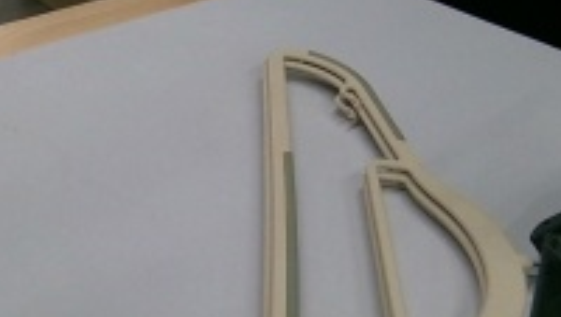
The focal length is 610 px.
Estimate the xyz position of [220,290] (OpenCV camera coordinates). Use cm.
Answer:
(-2.9, 6.4, 29.3)

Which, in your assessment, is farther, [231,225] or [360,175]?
[360,175]

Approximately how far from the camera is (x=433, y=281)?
32.2 cm

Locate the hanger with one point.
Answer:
(287,253)

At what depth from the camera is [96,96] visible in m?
0.42

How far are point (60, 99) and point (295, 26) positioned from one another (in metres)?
0.23

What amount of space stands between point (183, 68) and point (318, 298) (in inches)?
9.41

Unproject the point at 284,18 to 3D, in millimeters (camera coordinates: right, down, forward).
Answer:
(1, -124, 568)

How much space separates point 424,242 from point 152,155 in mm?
167

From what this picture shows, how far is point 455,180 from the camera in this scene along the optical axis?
15.67 inches

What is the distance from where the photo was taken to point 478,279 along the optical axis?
0.33m

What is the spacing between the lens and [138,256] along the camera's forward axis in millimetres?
302

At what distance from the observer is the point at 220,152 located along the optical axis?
1.269 feet

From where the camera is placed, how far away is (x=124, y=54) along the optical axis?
1.562 ft

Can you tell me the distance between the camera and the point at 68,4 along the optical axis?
6.146 ft

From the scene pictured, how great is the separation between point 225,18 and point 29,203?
0.946 feet

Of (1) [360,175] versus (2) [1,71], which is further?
(2) [1,71]

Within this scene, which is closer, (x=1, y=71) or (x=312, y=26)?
(x=1, y=71)
